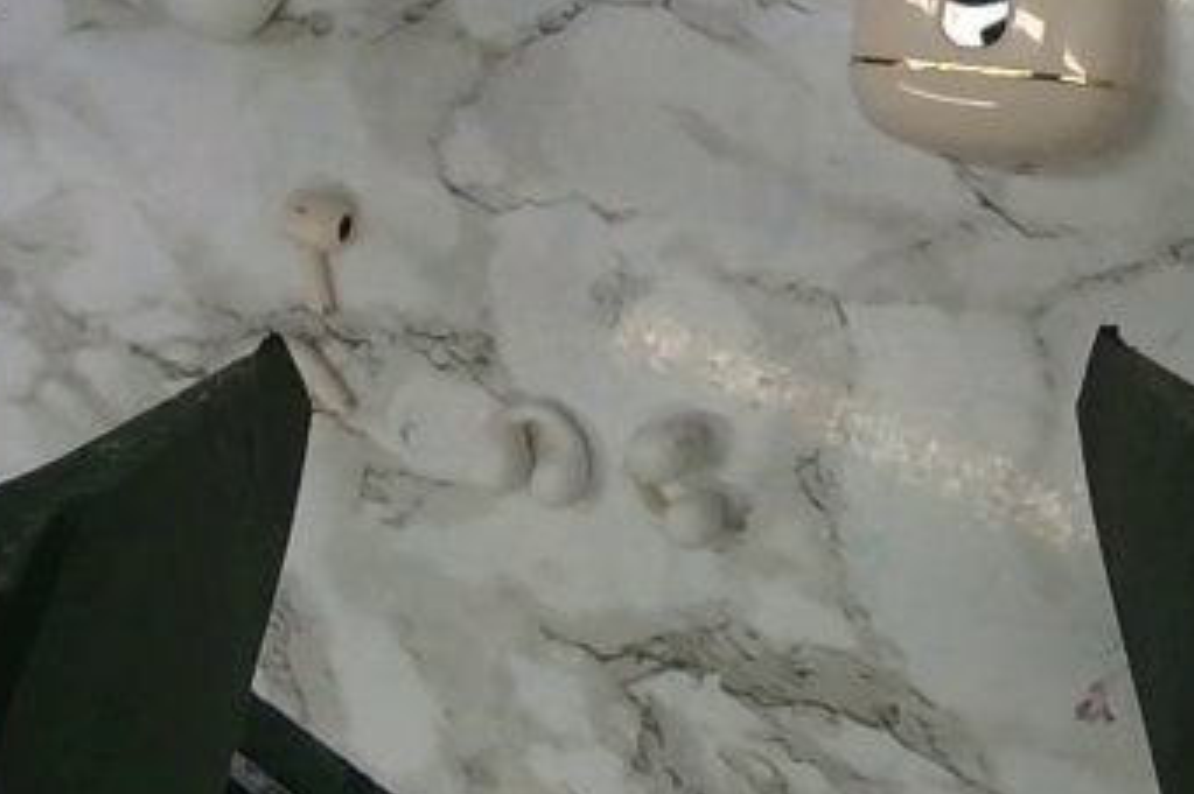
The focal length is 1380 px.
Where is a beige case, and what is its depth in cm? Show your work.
Pixel: (1027, 82)
Opposite edges: (854, 22), (1143, 54)
Size in pixels = √((1143 - 854)² + (54 - 22)²) = 291 px
Actual size ≈ 5.3 cm
Distance = focal length × actual size / size in pixels = 1380 × 5.3 / 291 = 25.1 cm
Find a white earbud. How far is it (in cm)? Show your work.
Pixel: (320, 215)
Opposite edges: (318, 190), (318, 309)
Size in pixels = 309 - 190 = 119 px
Actual size ≈ 3.1 cm
Distance = focal length × actual size / size in pixels = 1380 × 3.1 / 119 = 35.9 cm
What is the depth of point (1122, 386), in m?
0.133
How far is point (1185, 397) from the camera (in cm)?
12.2
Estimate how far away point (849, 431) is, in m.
0.283
